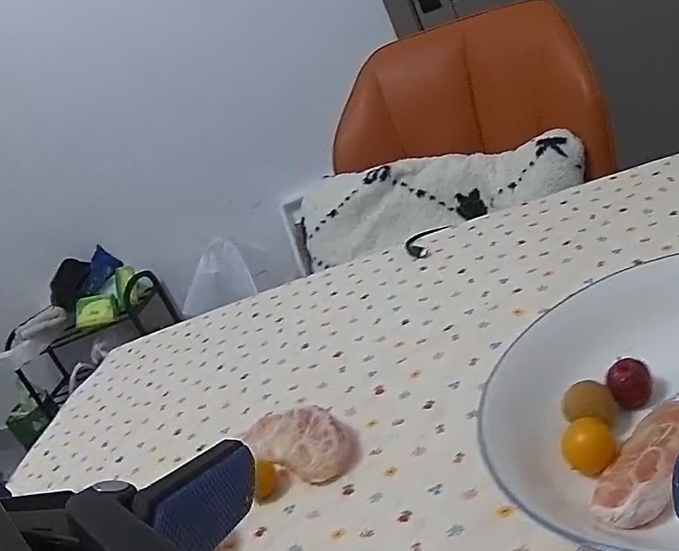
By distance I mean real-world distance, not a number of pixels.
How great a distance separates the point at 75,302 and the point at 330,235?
4.349 feet

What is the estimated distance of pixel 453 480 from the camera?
0.32m

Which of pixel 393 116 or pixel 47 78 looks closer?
pixel 393 116

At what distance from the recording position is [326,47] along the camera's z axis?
1738mm

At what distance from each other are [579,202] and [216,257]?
4.452 ft

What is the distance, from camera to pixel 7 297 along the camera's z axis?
2273mm

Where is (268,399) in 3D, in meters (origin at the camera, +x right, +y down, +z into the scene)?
(-0.054, 0.090, 0.477)

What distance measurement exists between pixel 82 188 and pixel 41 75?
0.40 meters

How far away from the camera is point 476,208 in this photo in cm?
92.5

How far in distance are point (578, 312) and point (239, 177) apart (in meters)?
1.69

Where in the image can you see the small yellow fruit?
[265, 479]

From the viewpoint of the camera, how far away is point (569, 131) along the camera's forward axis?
84.6 centimetres

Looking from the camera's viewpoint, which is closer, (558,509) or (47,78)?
(558,509)

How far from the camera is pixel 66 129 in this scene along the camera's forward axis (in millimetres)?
1958

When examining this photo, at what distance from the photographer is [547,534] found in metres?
0.26

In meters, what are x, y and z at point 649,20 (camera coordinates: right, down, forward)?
(0.809, -0.704, 1.533)

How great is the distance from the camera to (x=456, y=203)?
36.87 inches

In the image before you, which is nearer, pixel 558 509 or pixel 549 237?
pixel 558 509
